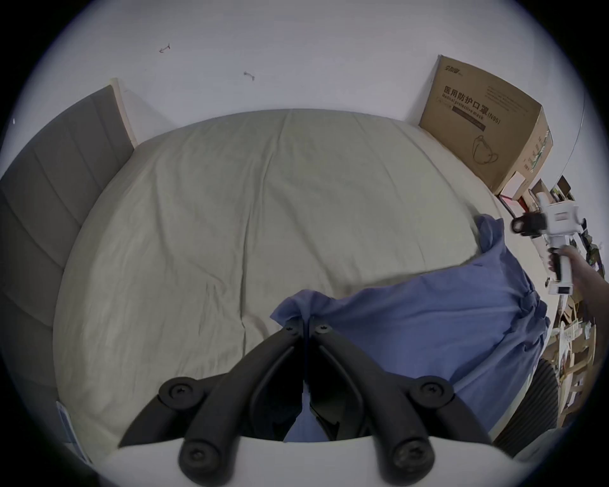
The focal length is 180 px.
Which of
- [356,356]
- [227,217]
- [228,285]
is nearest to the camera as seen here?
[356,356]

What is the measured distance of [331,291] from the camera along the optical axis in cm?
21.1

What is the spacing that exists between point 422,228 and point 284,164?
11.82 inches

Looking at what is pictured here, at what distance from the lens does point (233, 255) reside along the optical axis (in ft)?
0.755

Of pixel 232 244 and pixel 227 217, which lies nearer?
pixel 232 244

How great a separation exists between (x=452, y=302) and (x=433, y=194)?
0.892 feet

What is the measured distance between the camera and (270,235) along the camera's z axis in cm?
25.1

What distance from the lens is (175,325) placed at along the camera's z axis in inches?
6.69

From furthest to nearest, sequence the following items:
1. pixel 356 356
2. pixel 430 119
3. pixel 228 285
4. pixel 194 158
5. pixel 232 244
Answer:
pixel 430 119 → pixel 194 158 → pixel 232 244 → pixel 228 285 → pixel 356 356

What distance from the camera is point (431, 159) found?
0.476 metres

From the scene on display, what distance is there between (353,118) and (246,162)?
0.541 metres

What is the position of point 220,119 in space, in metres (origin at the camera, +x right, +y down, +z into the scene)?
(-0.340, -0.509, 0.566)

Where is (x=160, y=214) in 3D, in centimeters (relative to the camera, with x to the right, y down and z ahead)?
(-27.1, -5.5, 26.5)

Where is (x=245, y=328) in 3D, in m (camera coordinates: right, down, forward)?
(-0.066, 0.094, 0.180)

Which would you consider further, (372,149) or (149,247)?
(372,149)

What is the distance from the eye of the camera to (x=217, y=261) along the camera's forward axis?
223 millimetres

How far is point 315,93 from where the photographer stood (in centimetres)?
60.8

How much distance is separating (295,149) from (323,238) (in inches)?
10.50

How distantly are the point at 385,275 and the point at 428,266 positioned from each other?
0.086 m

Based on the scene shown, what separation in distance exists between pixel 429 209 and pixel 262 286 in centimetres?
35.1

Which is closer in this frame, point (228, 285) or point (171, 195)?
point (228, 285)

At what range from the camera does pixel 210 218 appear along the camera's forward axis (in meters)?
0.263

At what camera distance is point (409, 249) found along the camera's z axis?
9.98 inches
